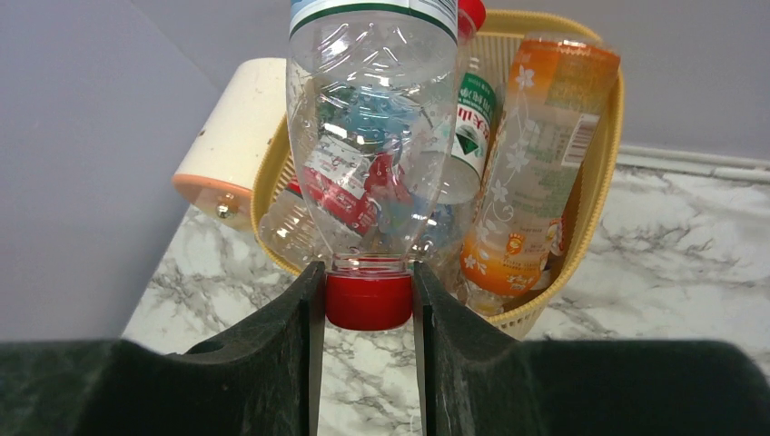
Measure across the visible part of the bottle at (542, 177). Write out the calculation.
True size ≈ 5.6 cm
Opposite edges: (492, 160), (571, 188)
Size in the image = √((571 - 492)² + (188 - 160)²) = 84 px
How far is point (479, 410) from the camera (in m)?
0.052
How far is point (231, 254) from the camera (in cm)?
67.7
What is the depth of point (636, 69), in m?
0.422
